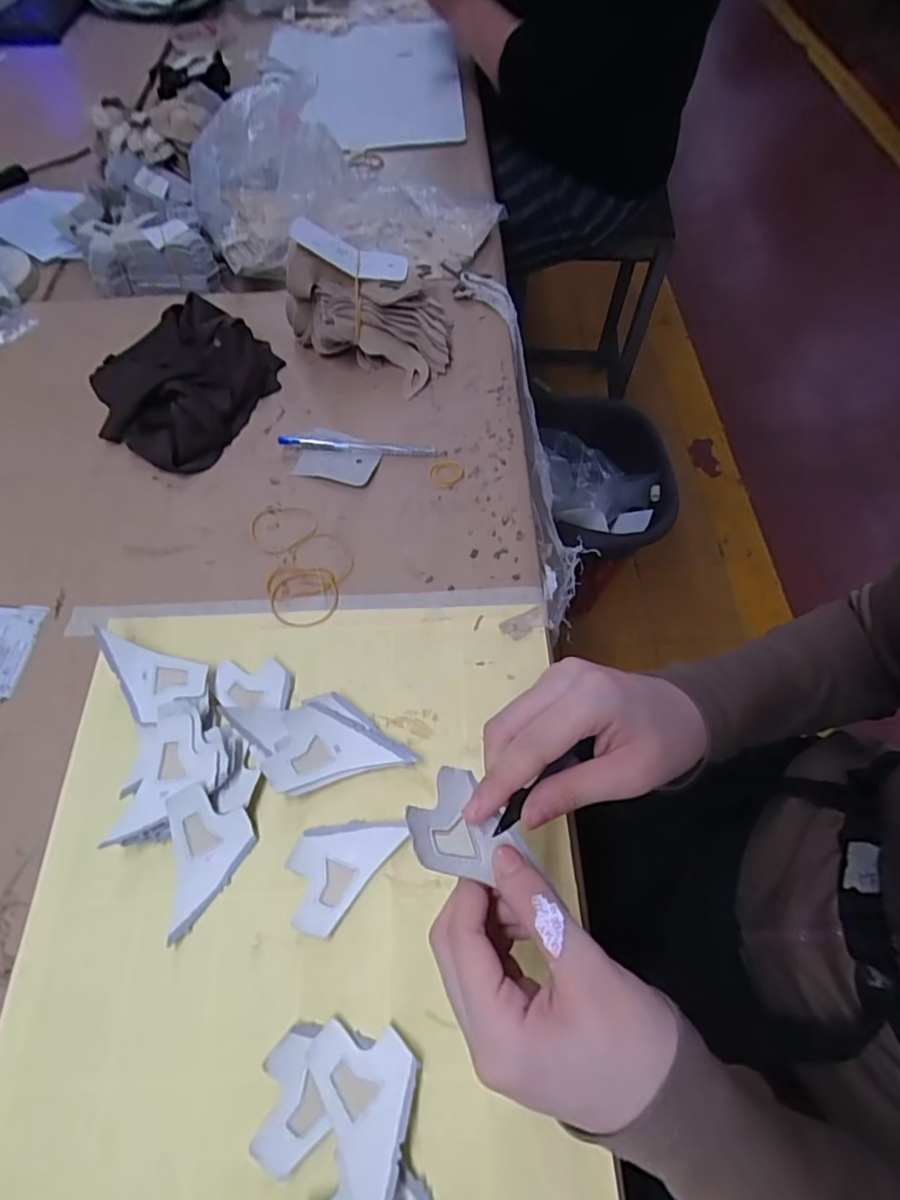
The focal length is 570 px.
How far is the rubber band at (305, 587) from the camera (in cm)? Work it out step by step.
Edge pixels: (267, 595), (339, 595)
Physical span ≈ 5.3 cm
Apparent span = 339 - 267 = 72 px
Distance = focal length × physical span / apparent span = 570 × 5.3 / 72 = 42.0 cm
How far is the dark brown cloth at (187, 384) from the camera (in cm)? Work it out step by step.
Edge pixels: (240, 317), (128, 448)
Physical span ≈ 15.5 cm
Apparent span = √((240 - 128)² + (448 - 317)²) = 172 px
Distance = focal length × physical span / apparent span = 570 × 15.5 / 172 = 51.4 cm
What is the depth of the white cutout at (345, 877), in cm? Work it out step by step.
Edge pixels: (401, 821), (309, 936)
Physical span ≈ 8.7 cm
Apparent span = √((401 - 309)² + (936 - 821)²) = 147 px
Distance = focal length × physical span / apparent span = 570 × 8.7 / 147 = 33.7 cm
